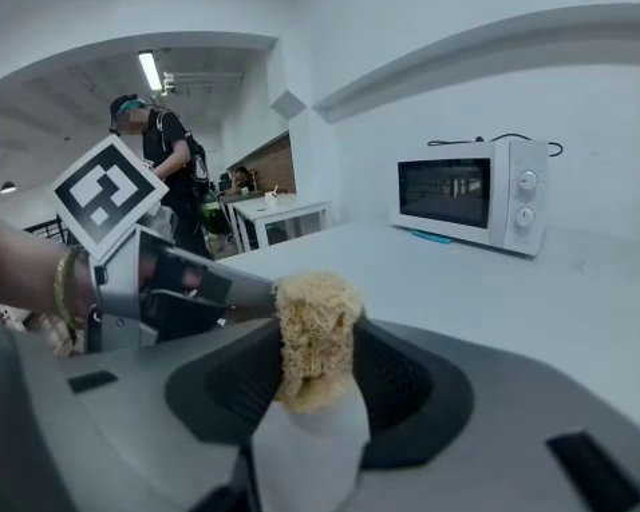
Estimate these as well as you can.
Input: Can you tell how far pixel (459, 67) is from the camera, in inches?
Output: 21.6 inches
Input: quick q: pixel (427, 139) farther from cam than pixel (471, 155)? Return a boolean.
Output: True
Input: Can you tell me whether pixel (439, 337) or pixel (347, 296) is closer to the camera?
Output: Pixel (439, 337)
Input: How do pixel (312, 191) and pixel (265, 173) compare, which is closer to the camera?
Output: Pixel (312, 191)
